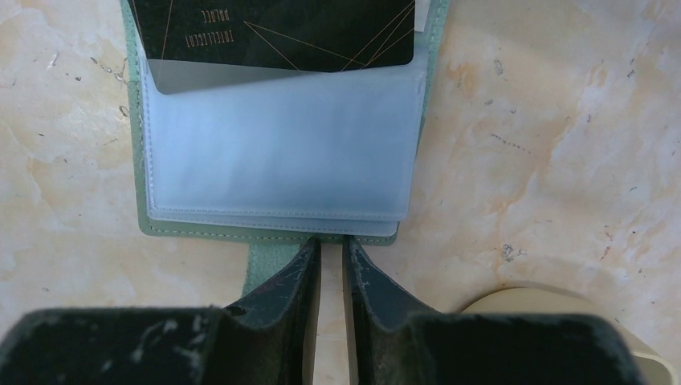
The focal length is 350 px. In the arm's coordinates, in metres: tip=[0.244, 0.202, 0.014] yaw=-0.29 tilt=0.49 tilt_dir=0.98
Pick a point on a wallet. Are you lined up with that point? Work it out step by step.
Wallet: pixel (275, 148)
Spot straight below the gripper: (331, 241)
Gap right in the image ≈ -0.020 m
Gap up in the image ≈ 0.044 m
Image right, in the arm's axes = (cos(yaw), sin(yaw)) = (cos(-0.29), sin(-0.29)) = (0.958, -0.286)
Image up, in the arm's axes = (-sin(yaw), cos(yaw)) = (0.286, 0.958)
Move = gap right × image right + gap up × image up = -0.020 × (0.958, -0.286) + 0.044 × (0.286, 0.958) = (-0.007, 0.048) m
New position = tip + move = (0.244, 0.202) + (-0.007, 0.048) = (0.237, 0.250) m
Length of the move = √((-0.007)² + 0.048²) = 0.049 m
Lined up (within 0.02 m)? 0.049 ≥ 0.02, so no
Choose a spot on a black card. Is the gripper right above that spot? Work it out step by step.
Black card: pixel (306, 35)
Spot straight below the gripper: (331, 241)
Gap right in the image ≈ -0.009 m
Gap up in the image ≈ 0.081 m
Image right, in the arm's axes = (cos(yaw), sin(yaw)) = (cos(-0.29), sin(-0.29)) = (0.958, -0.286)
Image up, in the arm's axes = (-sin(yaw), cos(yaw)) = (0.286, 0.958)
Move = gap right × image right + gap up × image up = -0.009 × (0.958, -0.286) + 0.081 × (0.286, 0.958) = (0.015, 0.080) m
New position = tip + move = (0.244, 0.202) + (0.015, 0.080) = (0.259, 0.282) m
Length of the move = √(0.015² + 0.080²) = 0.081 m
Lined up (within 0.02 m)? 0.081 ≥ 0.02, so no
